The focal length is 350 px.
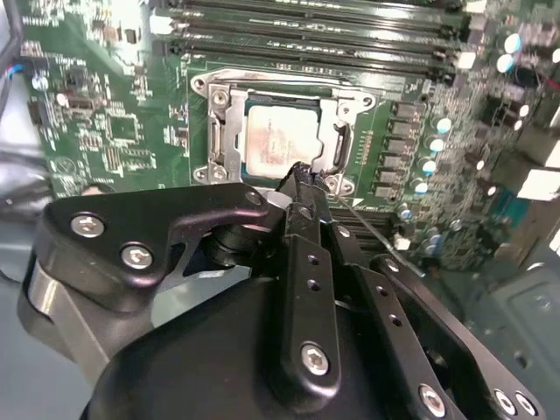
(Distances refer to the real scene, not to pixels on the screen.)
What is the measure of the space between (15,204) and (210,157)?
0.15 metres

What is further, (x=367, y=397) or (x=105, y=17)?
(x=105, y=17)

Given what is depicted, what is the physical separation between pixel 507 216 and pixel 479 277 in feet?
0.17

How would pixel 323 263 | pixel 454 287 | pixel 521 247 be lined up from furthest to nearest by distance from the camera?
pixel 454 287 > pixel 521 247 > pixel 323 263

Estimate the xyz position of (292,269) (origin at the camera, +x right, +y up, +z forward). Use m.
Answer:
(0.003, -0.015, 0.084)

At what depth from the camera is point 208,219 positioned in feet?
0.31

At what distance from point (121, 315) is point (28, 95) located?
7.33 inches

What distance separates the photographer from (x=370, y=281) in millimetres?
95

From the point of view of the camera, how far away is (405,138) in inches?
8.08

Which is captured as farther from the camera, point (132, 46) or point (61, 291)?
point (132, 46)

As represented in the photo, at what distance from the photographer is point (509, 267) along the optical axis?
227mm

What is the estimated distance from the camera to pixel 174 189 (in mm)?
95

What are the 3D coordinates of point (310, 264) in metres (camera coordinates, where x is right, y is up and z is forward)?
(0.008, -0.014, 0.089)

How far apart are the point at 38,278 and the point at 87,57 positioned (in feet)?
0.52

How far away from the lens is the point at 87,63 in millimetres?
185

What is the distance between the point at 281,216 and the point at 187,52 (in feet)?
0.37

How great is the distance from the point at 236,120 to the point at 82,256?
0.469 feet

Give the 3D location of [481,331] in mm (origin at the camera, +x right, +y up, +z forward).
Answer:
(124, -75, 210)

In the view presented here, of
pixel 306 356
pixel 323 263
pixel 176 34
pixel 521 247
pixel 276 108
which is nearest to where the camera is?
pixel 306 356

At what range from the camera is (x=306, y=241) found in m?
0.10

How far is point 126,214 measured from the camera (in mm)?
78

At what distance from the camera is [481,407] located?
76 millimetres

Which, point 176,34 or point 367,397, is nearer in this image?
point 367,397
